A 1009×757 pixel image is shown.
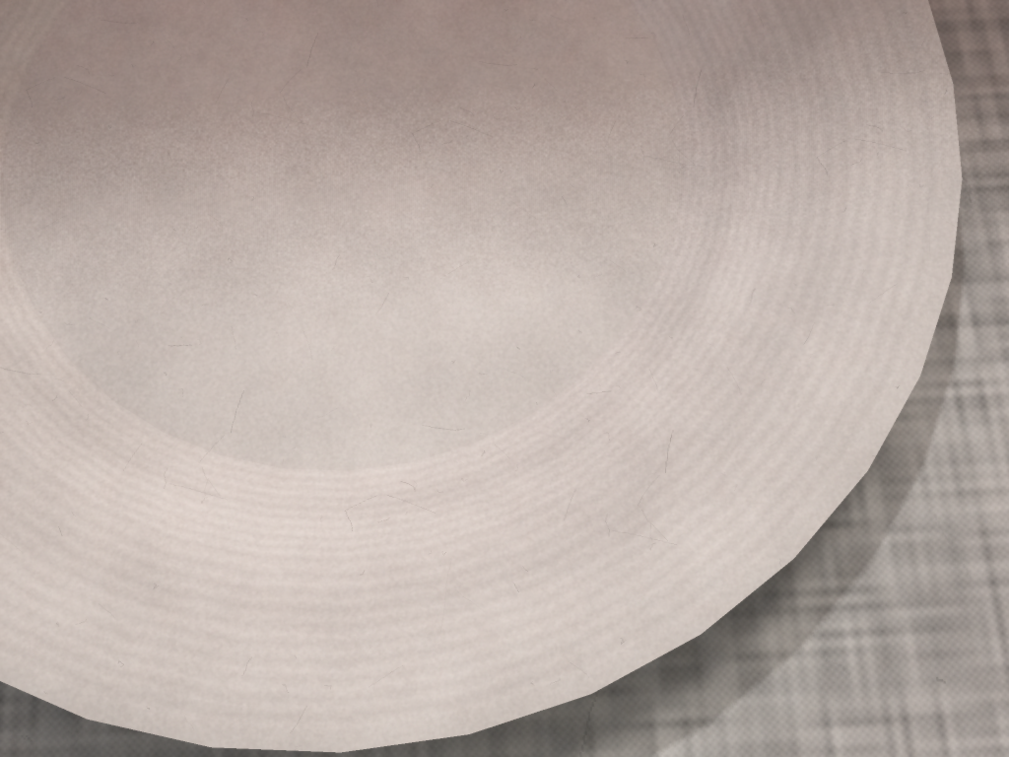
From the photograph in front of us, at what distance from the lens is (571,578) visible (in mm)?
207

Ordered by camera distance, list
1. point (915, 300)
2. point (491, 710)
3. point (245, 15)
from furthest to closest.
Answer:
point (245, 15) > point (915, 300) > point (491, 710)

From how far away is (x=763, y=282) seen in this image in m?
0.23

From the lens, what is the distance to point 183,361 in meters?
0.23

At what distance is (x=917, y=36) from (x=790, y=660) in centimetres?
11.4

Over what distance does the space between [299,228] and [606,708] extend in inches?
3.94

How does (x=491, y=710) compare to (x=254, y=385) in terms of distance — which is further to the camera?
(x=254, y=385)

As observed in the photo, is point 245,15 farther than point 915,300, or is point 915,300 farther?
point 245,15

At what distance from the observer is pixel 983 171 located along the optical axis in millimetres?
247

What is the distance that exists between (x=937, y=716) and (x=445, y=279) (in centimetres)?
11.0

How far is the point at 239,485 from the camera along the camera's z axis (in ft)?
0.72

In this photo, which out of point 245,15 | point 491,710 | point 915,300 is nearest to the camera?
point 491,710

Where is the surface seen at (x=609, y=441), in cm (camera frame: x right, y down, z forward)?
(1.8, 1.0, 21.9)

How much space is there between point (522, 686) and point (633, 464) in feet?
0.14

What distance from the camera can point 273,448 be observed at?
0.22m

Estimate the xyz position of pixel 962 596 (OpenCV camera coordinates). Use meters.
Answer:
(0.076, 0.036, 0.219)

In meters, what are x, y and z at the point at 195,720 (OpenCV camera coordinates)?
(-0.046, 0.051, 0.195)

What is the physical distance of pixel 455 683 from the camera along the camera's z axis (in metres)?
0.20

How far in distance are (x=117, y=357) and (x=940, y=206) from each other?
0.14 m

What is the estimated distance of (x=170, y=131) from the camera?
24.5 cm

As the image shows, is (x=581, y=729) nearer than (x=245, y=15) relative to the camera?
Yes

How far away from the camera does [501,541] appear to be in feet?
0.69

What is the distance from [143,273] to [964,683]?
157 millimetres
